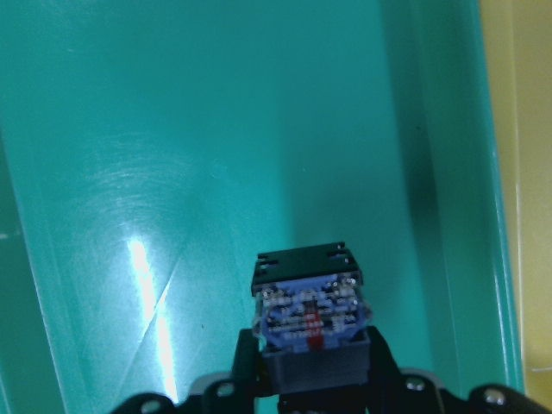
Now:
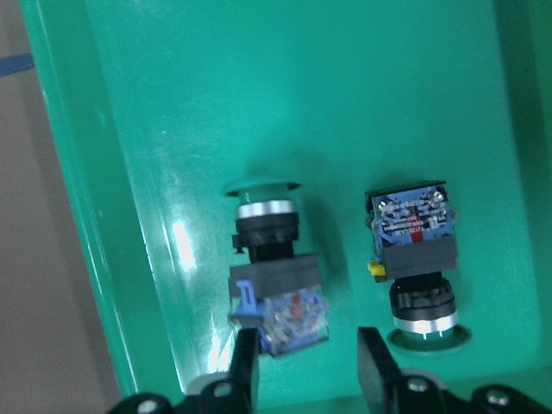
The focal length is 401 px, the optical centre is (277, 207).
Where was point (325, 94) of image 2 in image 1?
[224, 143]
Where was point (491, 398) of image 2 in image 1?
on the gripper
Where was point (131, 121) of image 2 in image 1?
[24, 159]
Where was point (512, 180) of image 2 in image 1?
[404, 236]
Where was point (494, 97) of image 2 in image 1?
[387, 154]
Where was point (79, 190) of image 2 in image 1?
out of view
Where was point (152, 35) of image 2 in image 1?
[48, 74]
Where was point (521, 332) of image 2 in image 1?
hidden
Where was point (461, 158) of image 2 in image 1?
[355, 212]
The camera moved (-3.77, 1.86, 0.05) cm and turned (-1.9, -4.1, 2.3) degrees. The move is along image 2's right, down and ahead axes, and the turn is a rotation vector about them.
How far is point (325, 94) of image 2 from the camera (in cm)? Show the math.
Match in image 1: (224, 143)
Lens distortion: small
With the camera's turn undone = (224, 143) rotated by (1.9, 4.1, -2.3) degrees = (250, 131)
Shift in x = 250 - 325 = -75 px
Pixels from centre = 250 - 277 = -27 px
Depth = (focal length × move right - pixels from centre × move ahead) / shift = (401 × (-3.77) - (-27) × 0.05) / (-75) = (-1511.77 - (-1.35)) / (-75) = -1510.42 / (-75) = 20.1 cm
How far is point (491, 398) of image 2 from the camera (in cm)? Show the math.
Match in image 1: it moves with the camera, so can't triangulate
Depth by eye ≈ 10.2 cm
